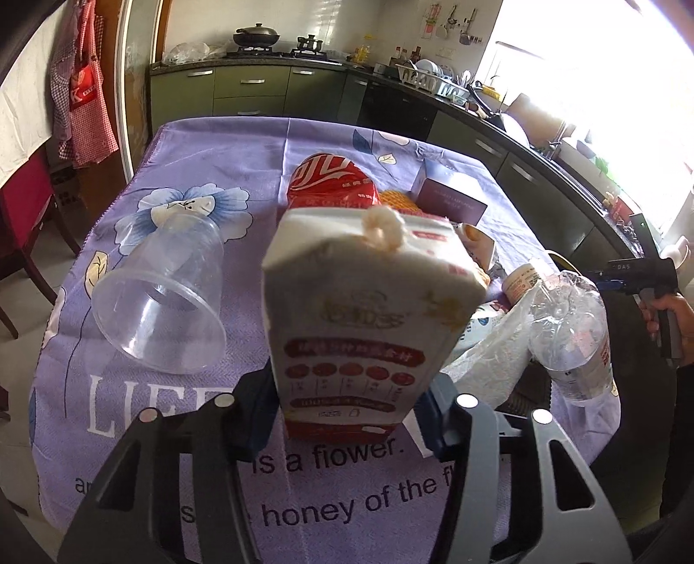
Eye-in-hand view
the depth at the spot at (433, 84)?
around 113.5 cm

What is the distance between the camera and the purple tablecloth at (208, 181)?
around 25.8 cm

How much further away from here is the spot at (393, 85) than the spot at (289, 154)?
around 77.5 cm

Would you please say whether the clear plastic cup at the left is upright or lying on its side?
Lying on its side

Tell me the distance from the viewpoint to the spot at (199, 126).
around 33.7 cm

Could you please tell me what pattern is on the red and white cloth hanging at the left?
Checked

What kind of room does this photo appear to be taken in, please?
A kitchen

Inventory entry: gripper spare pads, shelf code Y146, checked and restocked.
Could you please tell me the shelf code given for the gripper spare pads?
Y146

